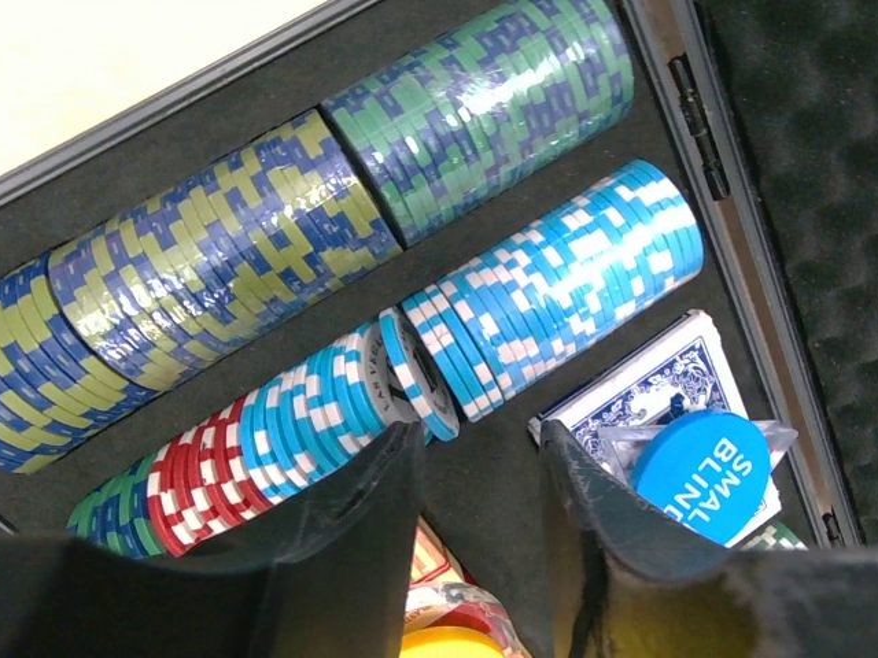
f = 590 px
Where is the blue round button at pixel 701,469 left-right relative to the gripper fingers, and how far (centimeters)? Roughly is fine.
6 centimeters to the right

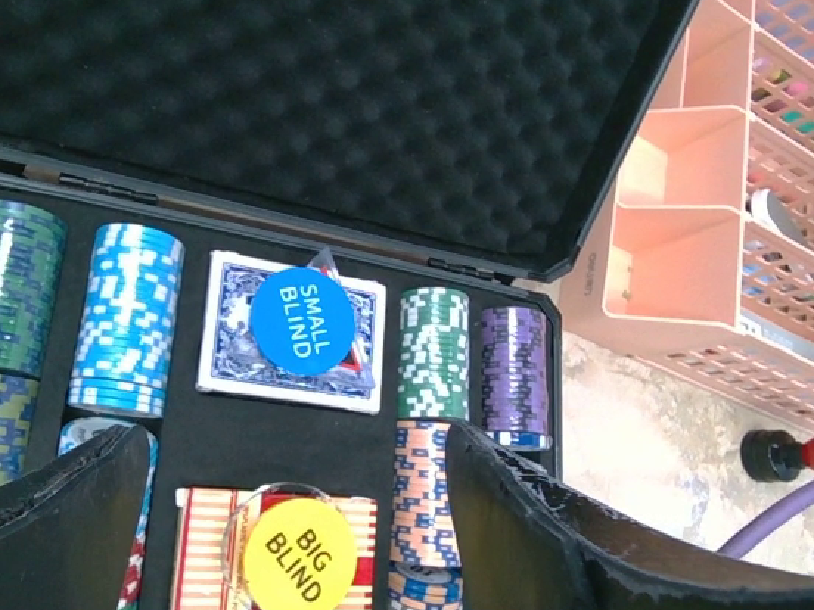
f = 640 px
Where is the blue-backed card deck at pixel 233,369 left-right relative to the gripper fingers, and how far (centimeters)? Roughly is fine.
3 centimeters to the left

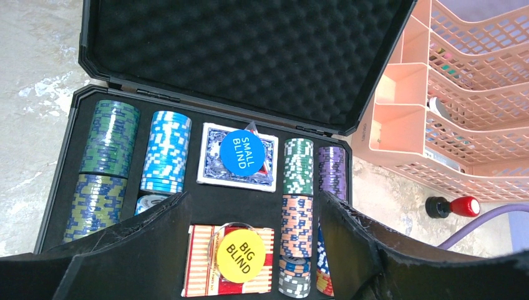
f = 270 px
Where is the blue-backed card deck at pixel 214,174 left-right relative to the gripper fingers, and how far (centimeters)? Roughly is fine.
5 centimeters to the left

